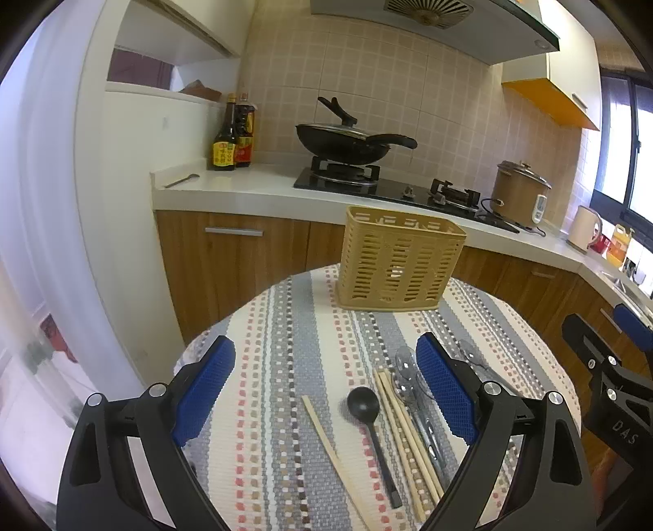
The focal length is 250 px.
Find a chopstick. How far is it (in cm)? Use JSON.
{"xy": [338, 465], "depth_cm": 18.3}
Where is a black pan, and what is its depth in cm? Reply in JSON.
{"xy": [345, 144], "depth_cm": 62.7}
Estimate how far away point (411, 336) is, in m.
0.345
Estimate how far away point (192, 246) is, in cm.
56.5
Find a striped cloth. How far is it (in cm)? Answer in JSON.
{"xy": [259, 458], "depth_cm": 18.0}
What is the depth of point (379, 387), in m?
0.266
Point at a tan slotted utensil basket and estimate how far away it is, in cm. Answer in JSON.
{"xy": [398, 262], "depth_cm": 34.5}
